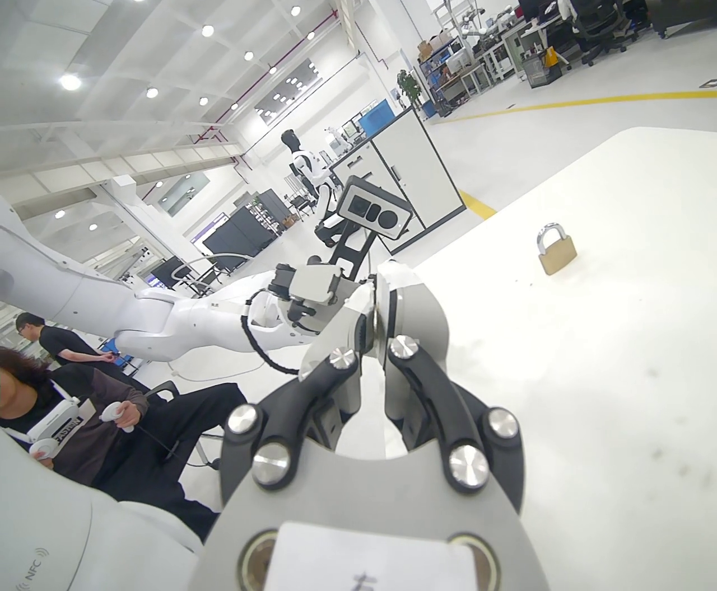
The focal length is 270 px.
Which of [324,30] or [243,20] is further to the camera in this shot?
[324,30]

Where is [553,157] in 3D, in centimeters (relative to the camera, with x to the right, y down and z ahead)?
(144.0, -94.0, 195.4)

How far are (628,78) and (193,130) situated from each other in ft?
23.96

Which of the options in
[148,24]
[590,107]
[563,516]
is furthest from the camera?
[148,24]

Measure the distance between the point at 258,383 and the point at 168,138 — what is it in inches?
236.86

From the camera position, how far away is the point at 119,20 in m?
2.69

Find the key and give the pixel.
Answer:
(374, 327)

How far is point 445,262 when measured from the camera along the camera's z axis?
0.52 metres

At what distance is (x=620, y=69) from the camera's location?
235.4 centimetres

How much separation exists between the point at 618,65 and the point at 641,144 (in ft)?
11.77

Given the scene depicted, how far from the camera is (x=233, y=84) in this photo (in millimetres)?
5506

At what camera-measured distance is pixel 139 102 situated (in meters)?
4.17

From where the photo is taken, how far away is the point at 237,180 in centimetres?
579.2

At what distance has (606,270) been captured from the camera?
11.68 inches

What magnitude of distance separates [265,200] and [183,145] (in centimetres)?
275.6

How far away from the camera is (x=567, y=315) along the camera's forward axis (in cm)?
29.1

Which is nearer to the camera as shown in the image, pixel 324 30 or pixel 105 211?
pixel 105 211

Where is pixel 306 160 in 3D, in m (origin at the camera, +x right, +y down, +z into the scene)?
(-0.761, -1.621, 3.509)
